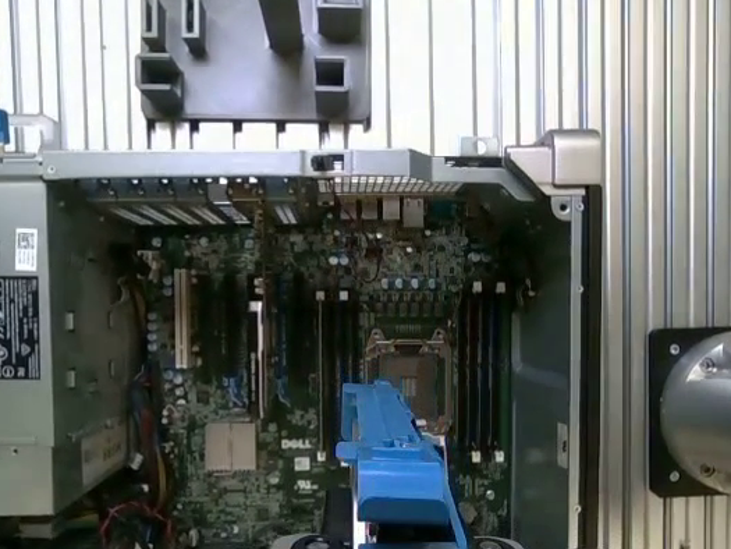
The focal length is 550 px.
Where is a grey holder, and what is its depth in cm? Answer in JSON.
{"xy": [277, 62], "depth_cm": 48.9}
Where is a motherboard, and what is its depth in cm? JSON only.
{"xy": [419, 316], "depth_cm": 48.9}
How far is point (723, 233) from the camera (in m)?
0.510
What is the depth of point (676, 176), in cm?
50.6
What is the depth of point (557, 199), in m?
0.340
